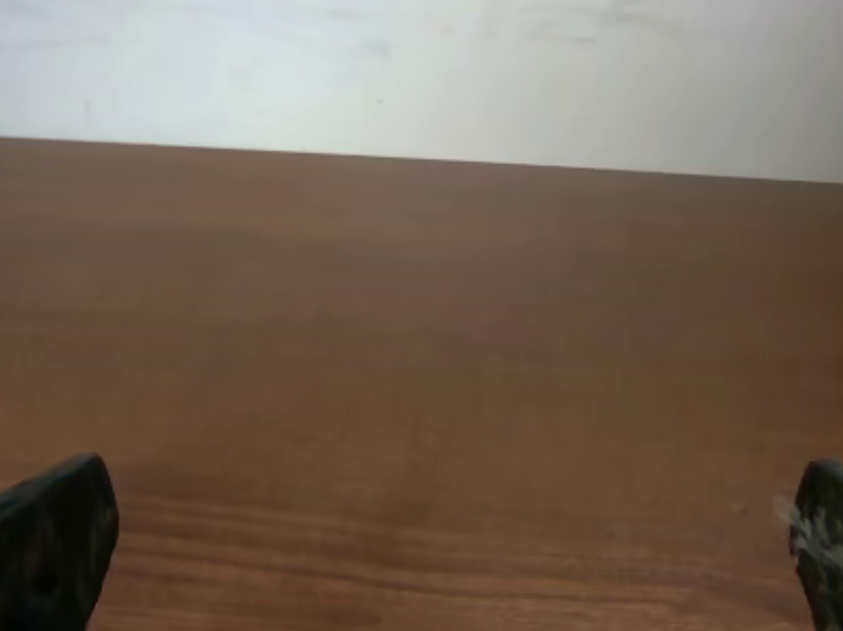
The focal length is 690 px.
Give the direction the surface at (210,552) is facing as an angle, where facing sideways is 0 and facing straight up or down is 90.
90°

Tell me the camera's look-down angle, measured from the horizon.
35°

